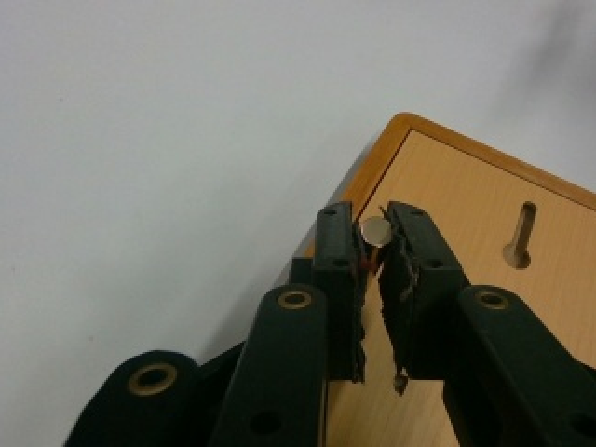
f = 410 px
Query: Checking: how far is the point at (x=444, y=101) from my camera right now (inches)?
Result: About 7.9 inches from the camera.
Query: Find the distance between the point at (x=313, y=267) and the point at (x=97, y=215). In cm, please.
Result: Straight line: 11.6 centimetres.
